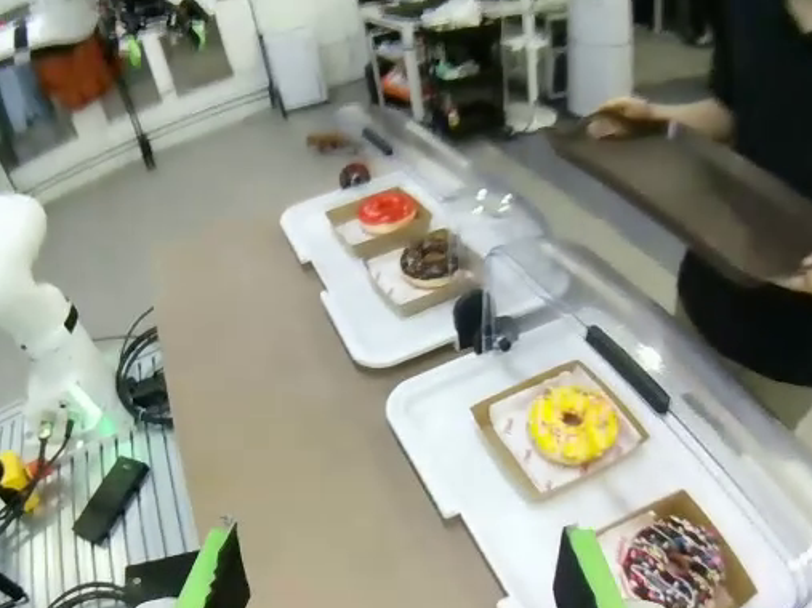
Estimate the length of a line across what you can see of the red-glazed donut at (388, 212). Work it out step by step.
Actual size ~ 9.1 cm
Opposite edges: (361, 222), (413, 201)
Apparent size = sqrt((413 - 361)**2 + (222 - 201)**2) = 56 px
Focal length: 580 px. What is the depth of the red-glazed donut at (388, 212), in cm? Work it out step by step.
Depth = focal length * actual size / apparent size = 580 * 9.1 / 56 = 94.2 cm
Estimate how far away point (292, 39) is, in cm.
357.4
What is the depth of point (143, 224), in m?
3.112
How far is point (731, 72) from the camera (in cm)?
60.5
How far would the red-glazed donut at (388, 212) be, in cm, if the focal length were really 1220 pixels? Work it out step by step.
Depth = focal length * actual size / apparent size = 1220 * 9.1 / 56 = 198.2 cm
